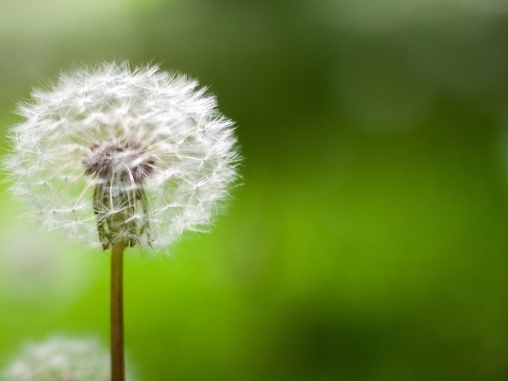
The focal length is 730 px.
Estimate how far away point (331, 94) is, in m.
0.179
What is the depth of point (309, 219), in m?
0.179
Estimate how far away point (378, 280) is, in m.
0.177
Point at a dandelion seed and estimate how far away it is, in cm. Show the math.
Position in the image: (122, 156)
Endpoints: (6, 156), (238, 156)
Size in pixels = 238 − 6 = 232 px
Real size ≈ 4.5 cm
Distance = focal length × real size / size in pixels = 730 × 4.5 / 232 = 14.2 cm
